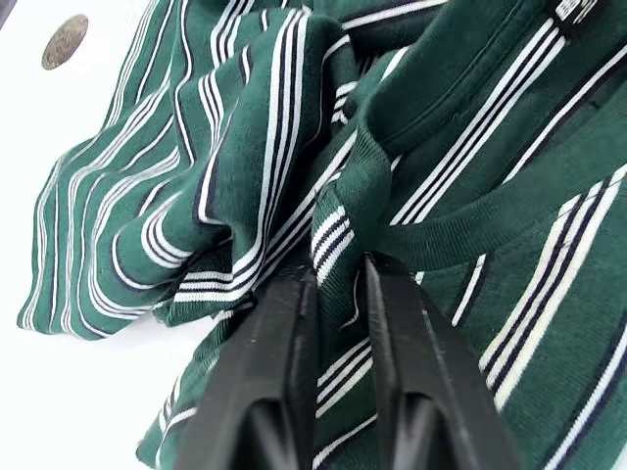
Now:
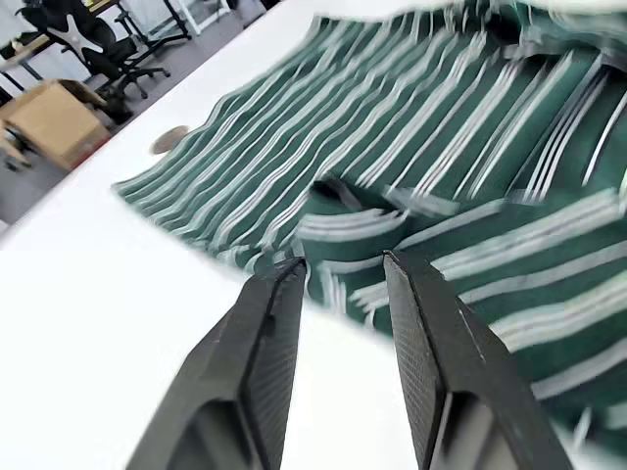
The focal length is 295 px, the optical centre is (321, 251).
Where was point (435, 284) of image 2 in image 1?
on the gripper
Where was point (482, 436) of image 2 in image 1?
on the gripper
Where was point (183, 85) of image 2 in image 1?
out of view
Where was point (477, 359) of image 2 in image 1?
on the gripper
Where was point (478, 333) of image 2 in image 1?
on the gripper
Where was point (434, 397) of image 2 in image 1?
on the gripper
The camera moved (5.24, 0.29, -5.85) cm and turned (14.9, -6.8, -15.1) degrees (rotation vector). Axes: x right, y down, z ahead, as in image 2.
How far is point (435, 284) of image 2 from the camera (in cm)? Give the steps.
In image 1: it moves with the camera, so can't triangulate
Depth by eye ≈ 7.2 cm
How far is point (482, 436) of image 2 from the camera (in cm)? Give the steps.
In image 1: it moves with the camera, so can't triangulate
Depth by eye ≈ 4.9 cm
